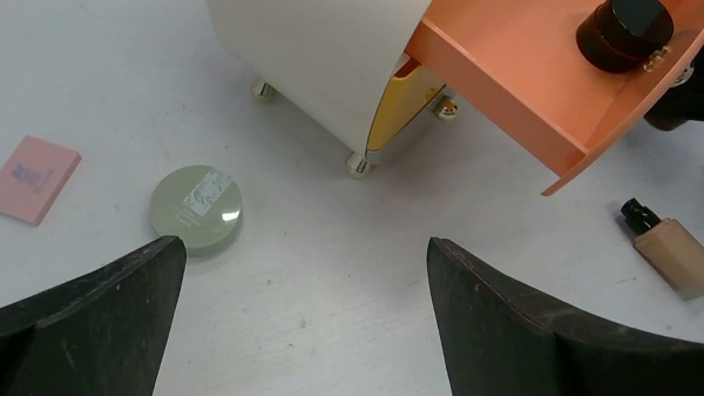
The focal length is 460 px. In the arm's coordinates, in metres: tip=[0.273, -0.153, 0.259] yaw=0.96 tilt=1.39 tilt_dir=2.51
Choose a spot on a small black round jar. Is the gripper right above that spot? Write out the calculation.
Small black round jar: at (631, 26)
Spot straight below the gripper: (271, 367)
Error right in the picture ≈ 0.201 m
Error up in the picture ≈ 0.171 m
Picture right, in the arm's axes = (cos(yaw), sin(yaw)) = (cos(0.96), sin(0.96)) = (0.574, 0.819)
Picture up, in the arm's axes = (-sin(yaw), cos(yaw)) = (-0.819, 0.574)
Move = error right × picture right + error up × picture up = 0.201 × (0.574, 0.819) + 0.171 × (-0.819, 0.574) = (-0.025, 0.263) m
Target = tip + move = (0.273, -0.153) + (-0.025, 0.263) = (0.248, 0.110) m
Length of the move = √((-0.025)² + 0.263²) = 0.264 m
Lined up (within 0.02 m)? 0.264 ≥ 0.02, so no
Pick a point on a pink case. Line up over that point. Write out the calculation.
Pink case: at (27, 185)
Spot straight below the gripper: (271, 367)
Error right in the picture ≈ -0.221 m
Error up in the picture ≈ 0.141 m
Picture right, in the arm's axes = (cos(yaw), sin(yaw)) = (cos(0.96), sin(0.96)) = (0.574, 0.819)
Picture up, in the arm's axes = (-sin(yaw), cos(yaw)) = (-0.819, 0.574)
Move = error right × picture right + error up × picture up = -0.221 × (0.574, 0.819) + 0.141 × (-0.819, 0.574) = (-0.242, -0.100) m
Target = tip + move = (0.273, -0.153) + (-0.242, -0.100) = (0.031, -0.253) m
Length of the move = √((-0.242)² + (-0.100)²) = 0.262 m
Lined up before the move (within 0.02 m)? 0.262 ≥ 0.02, so no
